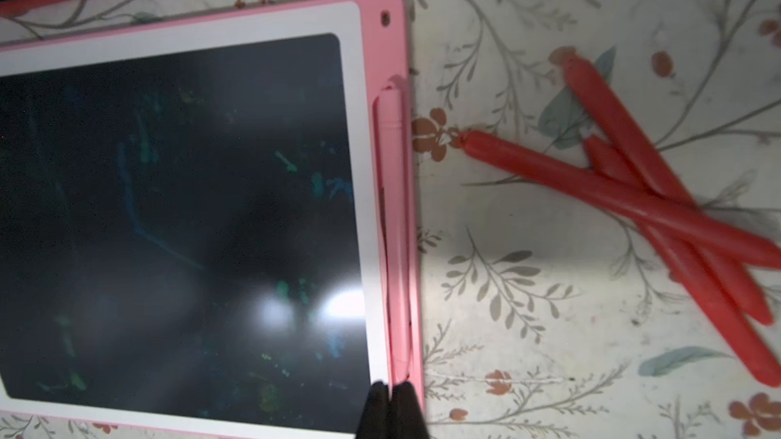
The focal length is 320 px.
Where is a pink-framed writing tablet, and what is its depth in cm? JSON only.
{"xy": [353, 132], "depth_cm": 12.5}
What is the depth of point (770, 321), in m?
0.12
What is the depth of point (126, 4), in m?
0.13
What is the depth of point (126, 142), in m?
0.14
